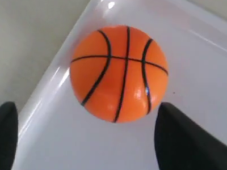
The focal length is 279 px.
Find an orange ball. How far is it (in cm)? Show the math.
Position in the image: (118, 72)
Opposite edges: (70, 79), (167, 69)
Apparent span = sqrt((167 - 70)**2 + (79 - 69)**2) = 98 px
Physical span ~ 5.6 cm
Distance from the camera = focal length * physical span / apparent span = 279 * 5.6 / 98 = 15.9 cm
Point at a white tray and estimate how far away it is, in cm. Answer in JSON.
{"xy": [215, 111], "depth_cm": 18.6}
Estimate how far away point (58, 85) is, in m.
0.208
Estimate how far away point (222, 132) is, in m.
0.184
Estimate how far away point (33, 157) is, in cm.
20.8
